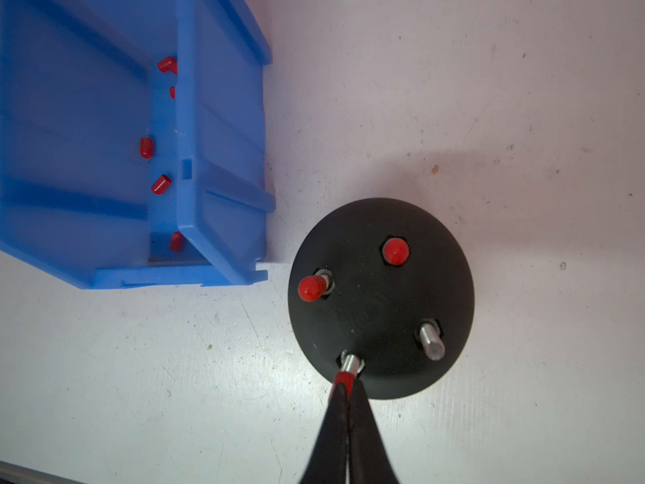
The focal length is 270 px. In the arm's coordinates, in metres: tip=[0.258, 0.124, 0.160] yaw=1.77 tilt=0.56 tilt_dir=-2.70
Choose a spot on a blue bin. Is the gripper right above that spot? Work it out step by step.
Blue bin: pixel (78, 96)
Going straight down, the gripper lands at: (363, 361)
Offset right in the picture ~ -0.246 m
Offset up in the picture ~ 0.169 m
Picture right, in the arm's axes = (cos(yaw), sin(yaw)) = (cos(1.77), sin(1.77)) = (-0.198, 0.980)
Picture up, in the arm's axes = (-sin(yaw), cos(yaw)) = (-0.980, -0.198)
Move = offset right * picture right + offset up * picture up = -0.246 * (-0.198, 0.980) + 0.169 * (-0.980, -0.198) = (-0.117, -0.275) m
Goal = tip + move = (0.258, 0.124) + (-0.117, -0.275) = (0.141, -0.151) m
Length of the move = sqrt((-0.117)**2 + (-0.275)**2) = 0.299 m
Lined up (within 0.02 m)? 0.299 >= 0.02, so no
